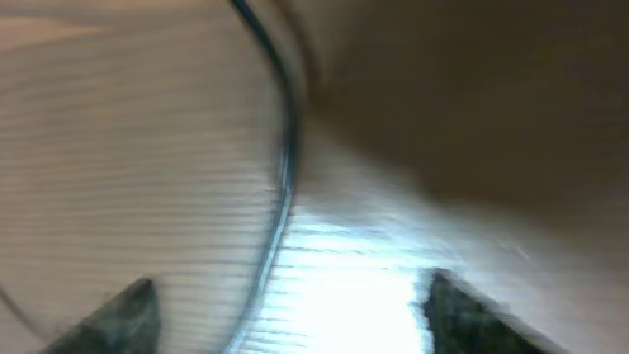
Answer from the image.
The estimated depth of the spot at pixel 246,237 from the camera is 14 cm.
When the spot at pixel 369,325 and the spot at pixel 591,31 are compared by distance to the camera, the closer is the spot at pixel 591,31.
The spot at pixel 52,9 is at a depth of 15 cm.
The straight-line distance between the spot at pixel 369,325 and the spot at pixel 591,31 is 10 cm.
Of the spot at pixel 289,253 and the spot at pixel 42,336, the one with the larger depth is the spot at pixel 42,336.
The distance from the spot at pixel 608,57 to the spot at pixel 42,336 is 23 cm.
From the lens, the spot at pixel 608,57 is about 11 cm away.
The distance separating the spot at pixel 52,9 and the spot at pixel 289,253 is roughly 13 cm.
